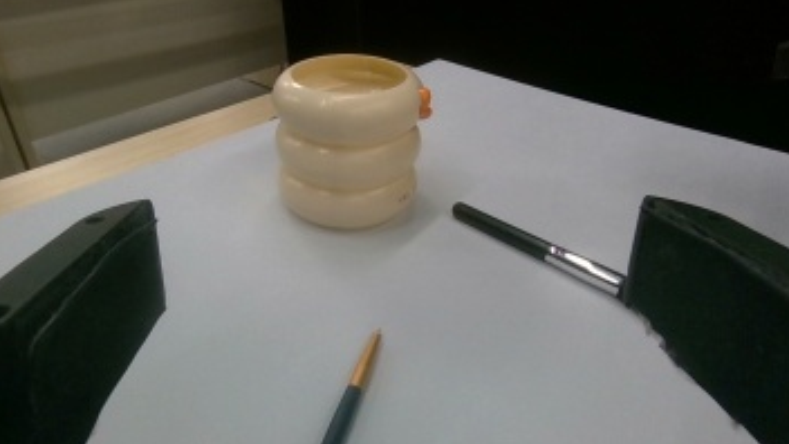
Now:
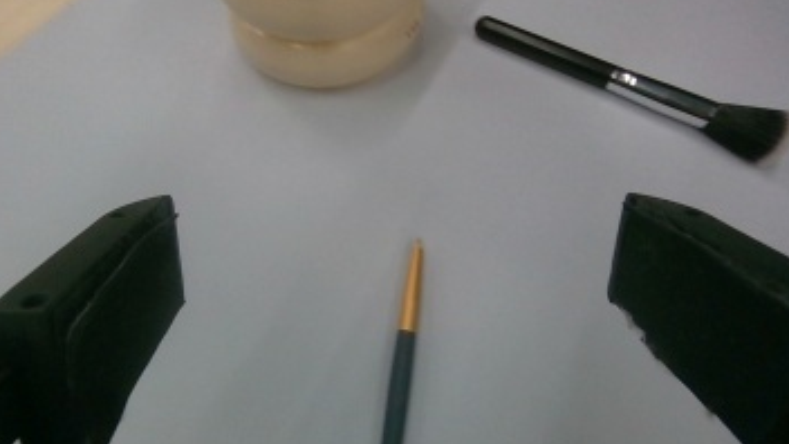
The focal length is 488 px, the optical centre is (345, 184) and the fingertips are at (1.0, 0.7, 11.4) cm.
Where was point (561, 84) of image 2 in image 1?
[512, 253]
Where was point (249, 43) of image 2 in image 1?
[289, 191]
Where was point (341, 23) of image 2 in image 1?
[353, 177]
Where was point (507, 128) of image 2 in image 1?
[465, 274]
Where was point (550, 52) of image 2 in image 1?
[505, 231]
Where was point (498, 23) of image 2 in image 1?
[469, 208]
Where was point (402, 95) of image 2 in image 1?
[391, 242]
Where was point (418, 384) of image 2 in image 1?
[356, 430]
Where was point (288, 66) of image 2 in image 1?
[310, 206]
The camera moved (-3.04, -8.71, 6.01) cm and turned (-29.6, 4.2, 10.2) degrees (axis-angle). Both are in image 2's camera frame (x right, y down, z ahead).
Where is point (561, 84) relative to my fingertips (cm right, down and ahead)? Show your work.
Match in image 1: (512, 253)
Lens distortion: small
Corrected for the turn = (512, 253) rotated by (29.6, -4.2, -10.2) degrees = (470, -37)
Disparity in y = -37 - 84 = -121 px
Pixels from centre = -37 - 184 = -221 px
Depth = (focal length * move down - pixels from centre * move ahead) / disparity = (488 * (-8.71) - (-221) * 6.01) / (-121) = (-4250.48 - (-1328.21)) / (-121) = -2922.27 / (-121) = 24.2 cm
Right of the camera = (x - centre x) * depth / focal length = (561 - 345) * 24.2 / 488 = 10.7 cm
Down from the camera = (y - centre y) * depth / focal length = (84 - 184) * 24.2 / 488 = -5.0 cm
Offset = (right, down, depth) - fingertips = (10.7, -5.0, 24.2) - (1.0, 0.7, 11.4) = (9.7, -5.7, 12.8) cm
Between the fingers? no
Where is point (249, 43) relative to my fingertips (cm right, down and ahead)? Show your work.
Match in image 1: (289, 191)
Lens distortion: small
Corrected for the turn = (289, 191) rotated by (29.6, -4.2, -10.2) degrees = (219, -68)
Disparity in y = -68 - 43 = -111 px
Pixels from centre = -68 - 184 = -252 px
Depth = (focal length * move down - pixels from centre * move ahead) / disparity = (488 * (-8.71) - (-252) * 6.01) / (-111) = (-4250.48 - (-1514.52)) / (-111) = -2735.96 / (-111) = 24.6 cm
Right of the camera = (x - centre x) * depth / focal length = (249 - 345) * 24.6 / 488 = -4.8 cm
Down from the camera = (y - centre y) * depth / focal length = (43 - 184) * 24.6 / 488 = -7.1 cm
Offset = (right, down, depth) - fingertips = (-4.8, -7.1, 24.6) - (1.0, 0.7, 11.4) = (-5.8, -7.8, 13.2) cm
Between the fingers? no
